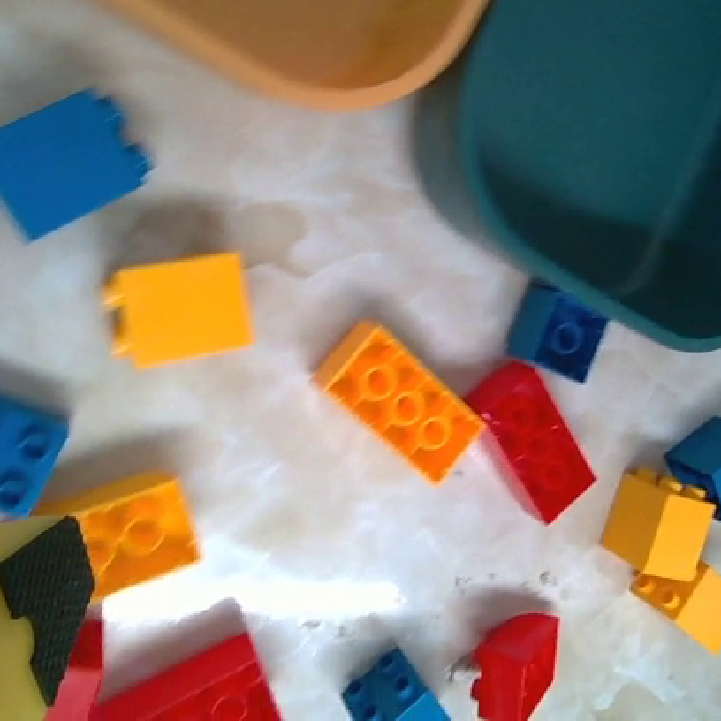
### Which of the red lego near (541, 463) or the blue brick near (59, 163) could the wrist camera touch with a shorter straight move?
[A] the red lego
[B] the blue brick
[B] the blue brick

### When the blue brick near (59, 163) is pulled away from the red lego near (541, 463), which side of the blue brick near (59, 163) goes first, left or right?
[A] left
[B] right
[A] left

### If the blue brick near (59, 163) were moved to exactly where the red lego near (541, 463) is, would it look bigger in the photo?
[A] yes
[B] no
[B] no

### Claim one: the red lego near (541, 463) sits left of the blue brick near (59, 163). Claim two: the red lego near (541, 463) sits right of the blue brick near (59, 163). Which claim is true, the second claim or the first claim?
[A] the first claim
[B] the second claim
[B] the second claim

